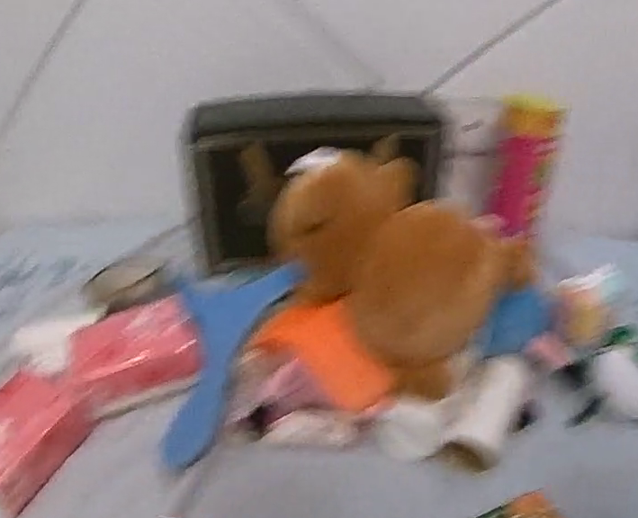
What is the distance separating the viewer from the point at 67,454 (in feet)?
1.370

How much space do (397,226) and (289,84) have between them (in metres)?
0.368

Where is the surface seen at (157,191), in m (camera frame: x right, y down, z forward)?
(-0.233, -0.104, 0.774)

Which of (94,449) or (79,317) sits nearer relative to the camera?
(94,449)

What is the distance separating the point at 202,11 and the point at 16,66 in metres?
0.287

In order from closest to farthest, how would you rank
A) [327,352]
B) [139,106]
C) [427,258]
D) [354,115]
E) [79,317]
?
[427,258] < [327,352] < [79,317] < [354,115] < [139,106]

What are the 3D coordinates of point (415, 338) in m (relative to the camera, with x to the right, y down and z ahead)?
(0.067, 0.055, 0.377)

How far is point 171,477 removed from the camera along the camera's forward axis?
40.6 centimetres

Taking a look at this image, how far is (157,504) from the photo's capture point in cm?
38.5

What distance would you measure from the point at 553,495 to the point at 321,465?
18.8cm

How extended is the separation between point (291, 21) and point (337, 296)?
0.391m

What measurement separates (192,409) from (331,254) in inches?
6.77

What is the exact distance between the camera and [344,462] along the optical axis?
1.362ft

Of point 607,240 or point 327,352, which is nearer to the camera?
point 327,352

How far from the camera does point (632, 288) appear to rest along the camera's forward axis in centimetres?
61.6

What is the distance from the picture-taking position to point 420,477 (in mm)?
399

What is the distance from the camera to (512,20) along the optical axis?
0.615m

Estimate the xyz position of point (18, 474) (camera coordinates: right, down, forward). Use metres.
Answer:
(-0.245, 0.154, 0.369)

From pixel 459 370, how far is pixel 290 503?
164 millimetres

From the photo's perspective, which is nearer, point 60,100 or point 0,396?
point 0,396

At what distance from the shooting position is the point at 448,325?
0.375m

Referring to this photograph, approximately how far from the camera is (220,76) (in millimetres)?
687

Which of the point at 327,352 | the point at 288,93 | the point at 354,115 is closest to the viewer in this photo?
the point at 327,352
